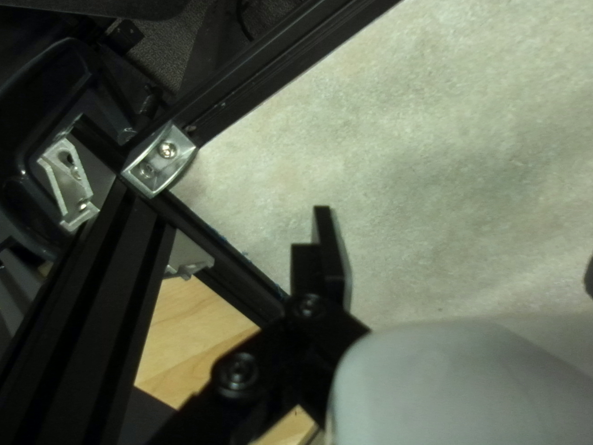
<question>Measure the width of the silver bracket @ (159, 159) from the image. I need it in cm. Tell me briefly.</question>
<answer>Width-wise, the silver bracket @ (159, 159) comes in at 2.3 cm.</answer>
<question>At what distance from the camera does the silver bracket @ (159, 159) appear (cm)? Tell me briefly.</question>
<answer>In this image, the depth of the silver bracket @ (159, 159) is roughly 22.6 cm.</answer>
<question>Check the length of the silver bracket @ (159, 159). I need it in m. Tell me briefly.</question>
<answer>In real life, the silver bracket @ (159, 159) is about 0.034 m long.</answer>
